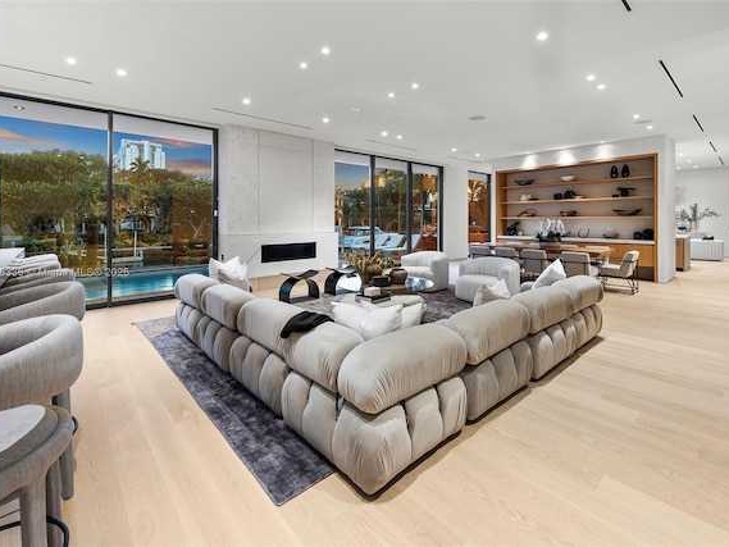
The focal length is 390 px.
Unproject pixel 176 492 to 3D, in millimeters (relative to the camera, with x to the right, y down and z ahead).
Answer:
(-921, 1073, 1923)

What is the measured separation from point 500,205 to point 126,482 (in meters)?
10.2

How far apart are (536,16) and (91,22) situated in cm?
387

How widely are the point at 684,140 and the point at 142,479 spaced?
10.7 m

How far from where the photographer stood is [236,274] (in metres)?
4.82

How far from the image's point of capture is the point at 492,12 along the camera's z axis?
321 centimetres

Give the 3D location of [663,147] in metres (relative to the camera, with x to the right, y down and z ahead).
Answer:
(6.04, -2.54, 7.63)

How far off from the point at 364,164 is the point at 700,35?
6.87 meters

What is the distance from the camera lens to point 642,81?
4758 mm

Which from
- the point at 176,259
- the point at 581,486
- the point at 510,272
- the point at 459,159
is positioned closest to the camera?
the point at 581,486

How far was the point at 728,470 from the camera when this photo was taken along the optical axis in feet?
6.57

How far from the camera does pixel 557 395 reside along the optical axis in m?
2.90

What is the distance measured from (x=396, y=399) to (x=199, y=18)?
358 centimetres

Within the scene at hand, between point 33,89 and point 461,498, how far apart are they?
6707mm

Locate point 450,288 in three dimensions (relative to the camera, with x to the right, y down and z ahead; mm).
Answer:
(1583, 280, 7054)

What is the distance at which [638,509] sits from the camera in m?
1.74

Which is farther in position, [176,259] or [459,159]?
[459,159]

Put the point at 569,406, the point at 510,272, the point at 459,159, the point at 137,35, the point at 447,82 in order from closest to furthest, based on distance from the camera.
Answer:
the point at 569,406
the point at 137,35
the point at 447,82
the point at 510,272
the point at 459,159

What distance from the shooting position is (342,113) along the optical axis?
6.20m

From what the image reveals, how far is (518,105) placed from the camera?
5.74m

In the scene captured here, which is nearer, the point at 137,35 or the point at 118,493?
the point at 118,493

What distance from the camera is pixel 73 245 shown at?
5.86 metres

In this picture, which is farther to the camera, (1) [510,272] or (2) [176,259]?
(2) [176,259]
